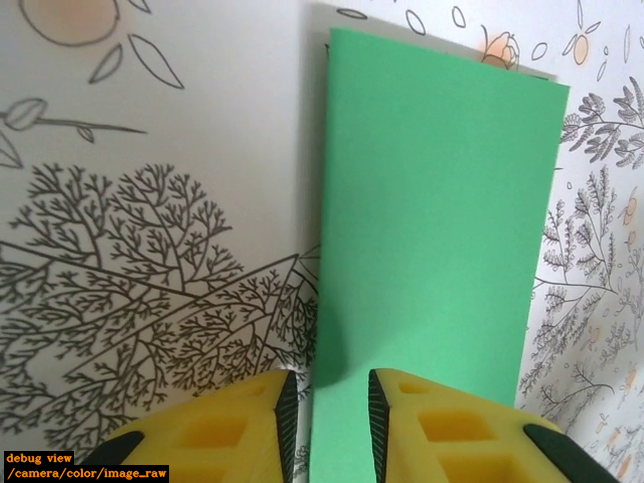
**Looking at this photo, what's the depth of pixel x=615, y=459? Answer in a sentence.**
In this image, the depth of pixel x=615, y=459 is roughly 29.2 cm.

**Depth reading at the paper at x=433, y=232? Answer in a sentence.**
In this image, the depth of the paper at x=433, y=232 is roughly 11.3 cm.

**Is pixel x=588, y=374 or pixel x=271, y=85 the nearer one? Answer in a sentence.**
When pixel x=588, y=374 and pixel x=271, y=85 are compared by distance to the camera, the closer is pixel x=271, y=85.

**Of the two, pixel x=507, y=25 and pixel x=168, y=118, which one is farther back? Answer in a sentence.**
Of pixel x=507, y=25 and pixel x=168, y=118, the one with the larger depth is pixel x=507, y=25.

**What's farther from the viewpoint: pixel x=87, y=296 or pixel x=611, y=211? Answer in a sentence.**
Of pixel x=87, y=296 and pixel x=611, y=211, the one sitting further away is pixel x=611, y=211.

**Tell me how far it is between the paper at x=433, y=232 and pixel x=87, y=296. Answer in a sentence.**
A straight line from the paper at x=433, y=232 to pixel x=87, y=296 would be 8.6 cm long.

